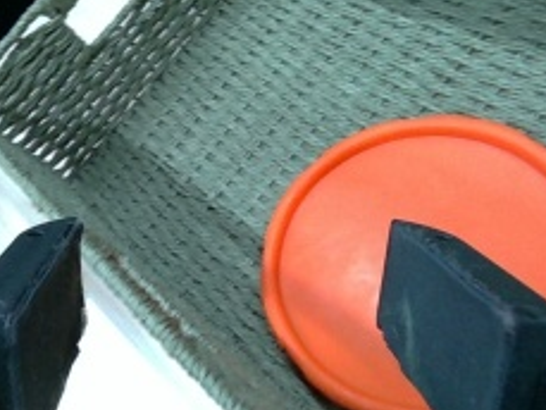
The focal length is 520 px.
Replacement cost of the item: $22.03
**What distance separates the point at (339, 15) from the camera? Reply in plain English.**
From the lens, the point at (339, 15) is about 35.8cm away.

**What's the camera's distance to the point at (308, 177)? Reply in plain English.**
The depth of the point at (308, 177) is 28.4cm.

**The orange disc at (349, 258) is how far from the camera? Reply in plain English.**
The orange disc at (349, 258) appears at a camera distance of 26.7cm.

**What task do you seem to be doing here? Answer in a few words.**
picking up or placing the orange disc

**Who's farther from the camera here, the point at (17, 261) or the point at (53, 144)? Reply in plain English.**
In this photo, of the point at (17, 261) and the point at (53, 144), the more distant one is the point at (53, 144).

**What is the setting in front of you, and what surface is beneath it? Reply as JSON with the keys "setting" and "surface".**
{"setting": "inside a grey-green woven basket", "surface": "white surface"}

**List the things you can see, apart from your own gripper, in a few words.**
orange disc, woven basket, white surface

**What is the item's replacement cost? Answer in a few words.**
$22.03

